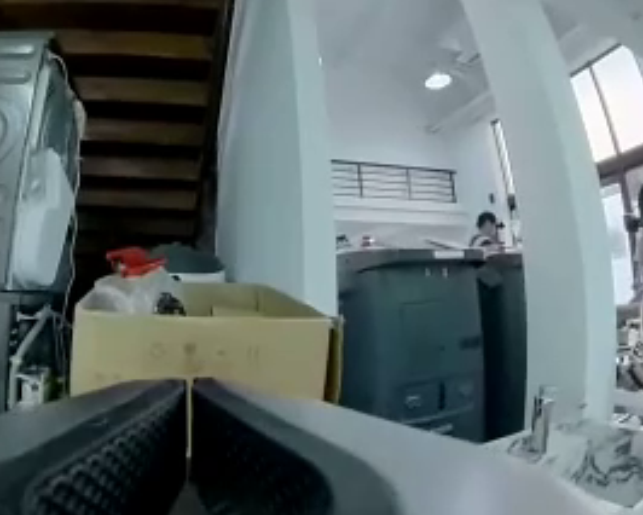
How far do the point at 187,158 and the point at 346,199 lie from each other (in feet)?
13.653

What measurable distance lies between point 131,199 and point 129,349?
1962 mm

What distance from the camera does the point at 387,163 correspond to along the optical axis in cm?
648.5

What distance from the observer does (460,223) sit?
271.09 inches

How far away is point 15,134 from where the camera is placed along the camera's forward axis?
0.751 m

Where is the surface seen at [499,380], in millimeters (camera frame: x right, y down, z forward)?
(762, 520, 1576)

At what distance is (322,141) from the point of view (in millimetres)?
1065

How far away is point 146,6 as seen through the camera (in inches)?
54.01

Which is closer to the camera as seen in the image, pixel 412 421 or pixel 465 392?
pixel 412 421

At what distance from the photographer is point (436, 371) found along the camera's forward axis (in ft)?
4.095

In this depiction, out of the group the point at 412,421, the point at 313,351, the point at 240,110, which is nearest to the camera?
the point at 313,351

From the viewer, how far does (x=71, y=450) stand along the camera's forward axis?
0.057 metres

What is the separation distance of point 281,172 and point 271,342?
2.183ft

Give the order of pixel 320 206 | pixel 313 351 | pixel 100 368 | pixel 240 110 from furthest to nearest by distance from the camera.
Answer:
pixel 240 110 > pixel 320 206 > pixel 313 351 > pixel 100 368

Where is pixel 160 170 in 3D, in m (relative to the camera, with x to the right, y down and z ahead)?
(-1.022, -0.558, 2.149)

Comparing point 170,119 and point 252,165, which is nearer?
point 252,165

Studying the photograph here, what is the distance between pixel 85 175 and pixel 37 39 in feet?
4.494

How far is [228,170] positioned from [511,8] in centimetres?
174.4

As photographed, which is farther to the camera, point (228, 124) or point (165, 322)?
point (228, 124)

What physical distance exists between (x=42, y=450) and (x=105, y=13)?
2048mm

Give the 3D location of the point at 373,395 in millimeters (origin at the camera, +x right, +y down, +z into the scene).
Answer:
(176, 436, 1199)

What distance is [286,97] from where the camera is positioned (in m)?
1.132

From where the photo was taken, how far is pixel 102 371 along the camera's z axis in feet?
1.959
